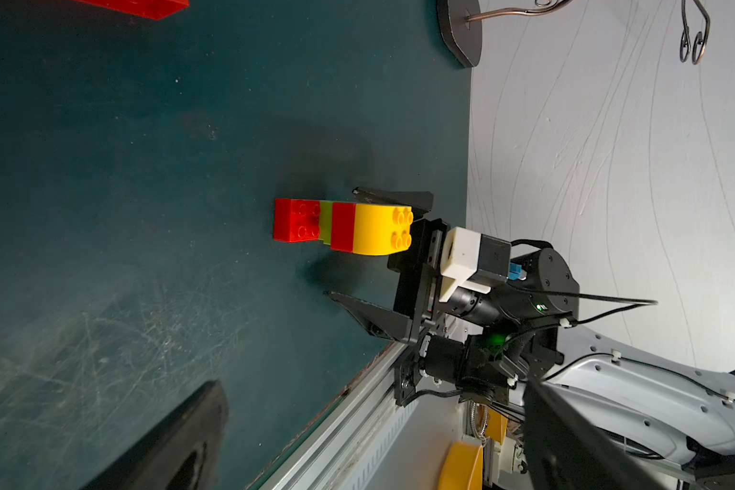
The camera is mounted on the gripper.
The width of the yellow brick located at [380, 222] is 0.031 meters.
